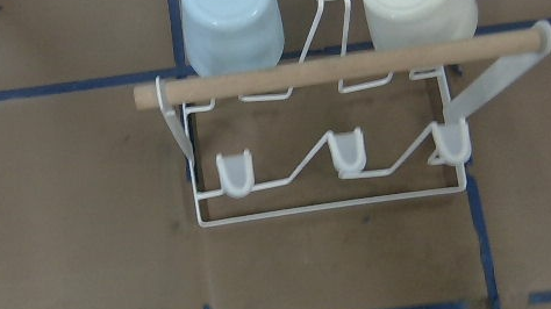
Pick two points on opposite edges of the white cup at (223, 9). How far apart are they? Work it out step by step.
Actual span ≈ 5.8 cm
Edge pixels: (183, 15), (276, 3)
Span in the image = sqrt((276 - 183)^2 + (15 - 3)^2) = 94 px
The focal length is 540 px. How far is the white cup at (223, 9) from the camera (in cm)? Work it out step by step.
Distance = focal length * actual span / span in the image = 540 * 5.8 / 94 = 33.3 cm
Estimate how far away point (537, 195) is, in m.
0.460
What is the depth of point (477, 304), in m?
0.450
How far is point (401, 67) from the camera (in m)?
0.306
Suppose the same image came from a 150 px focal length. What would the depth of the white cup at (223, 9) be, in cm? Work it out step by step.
Distance = focal length * actual span / span in the image = 150 * 5.8 / 94 = 9.3 cm
